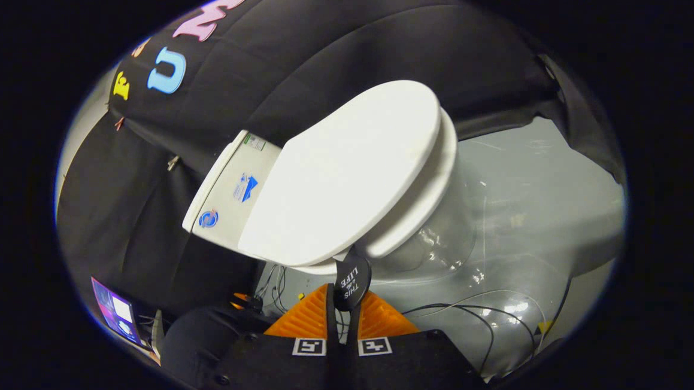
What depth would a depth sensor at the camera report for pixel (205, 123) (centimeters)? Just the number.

74.1

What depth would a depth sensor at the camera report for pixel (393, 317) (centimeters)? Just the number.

8.4

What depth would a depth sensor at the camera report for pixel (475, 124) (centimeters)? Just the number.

51.5

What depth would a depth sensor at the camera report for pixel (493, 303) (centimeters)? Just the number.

26.8

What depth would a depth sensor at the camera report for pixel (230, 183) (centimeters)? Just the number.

47.6

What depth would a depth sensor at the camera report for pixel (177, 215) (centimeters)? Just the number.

86.7

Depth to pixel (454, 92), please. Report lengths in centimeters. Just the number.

45.0

